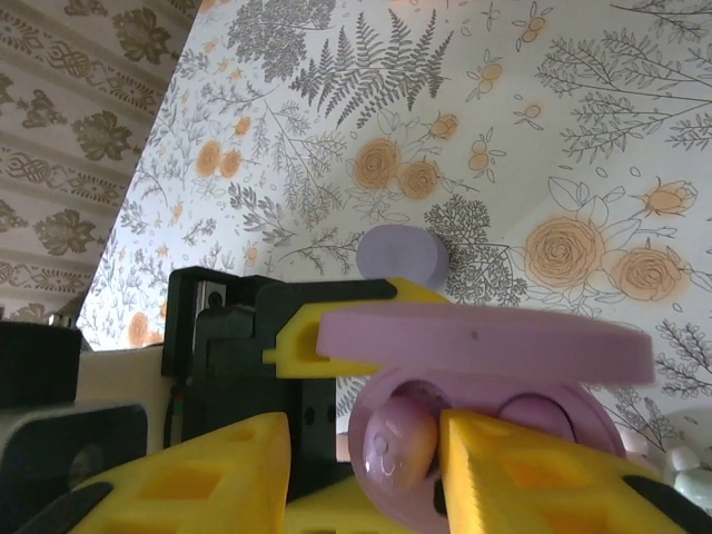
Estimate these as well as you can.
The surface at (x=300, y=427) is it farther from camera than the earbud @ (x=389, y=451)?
yes
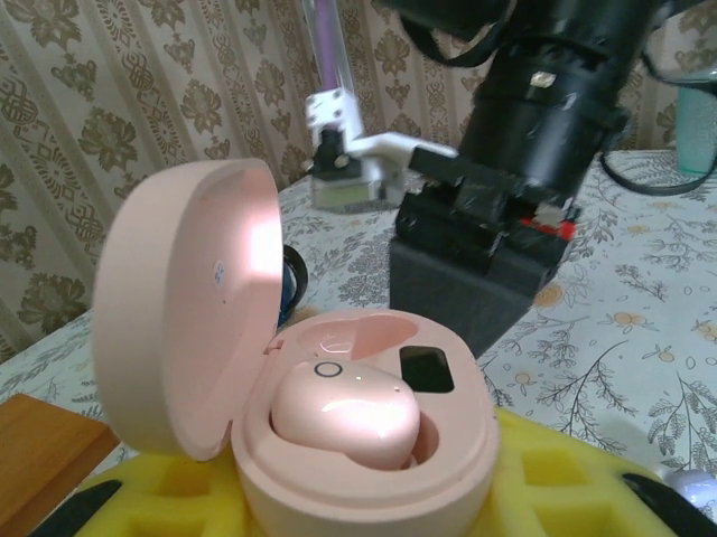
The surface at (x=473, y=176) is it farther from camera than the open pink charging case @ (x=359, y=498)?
yes
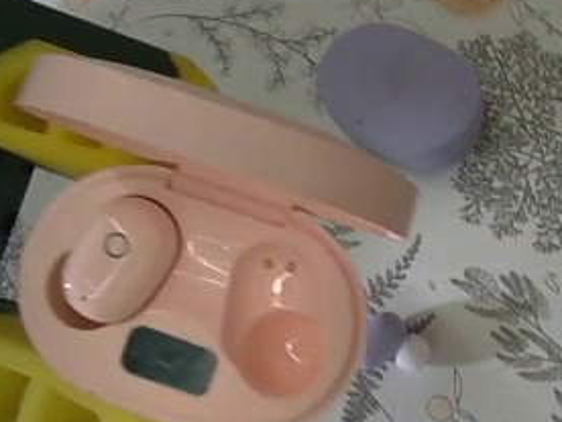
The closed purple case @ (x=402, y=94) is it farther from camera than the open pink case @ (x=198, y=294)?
yes
